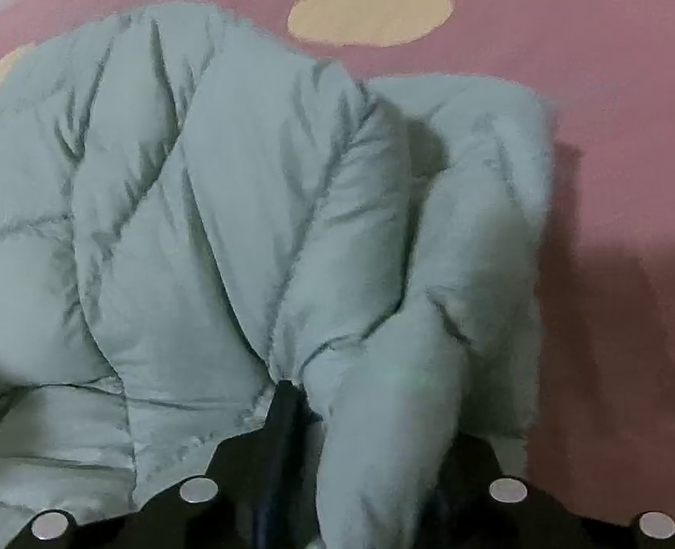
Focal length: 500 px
So how far away from us is the point at (366,14) in this picture? Reply in plain English. Depth: 28.8 centimetres.
Camera-to-point at (640,112) range? Reply in plain English. Roughly 20.4 centimetres from the viewpoint.
Which of the two, the point at (222,319) or the point at (306,51), is further from the camera? Reply in plain English. It's the point at (306,51).
Find which of the point at (545,433) and the point at (373,492) lies farther from the camera. Reply in plain English. It would be the point at (545,433).
Can you tell how far the point at (570,518) is from the camera? Reply in plain English. Looks like 6.6 centimetres.
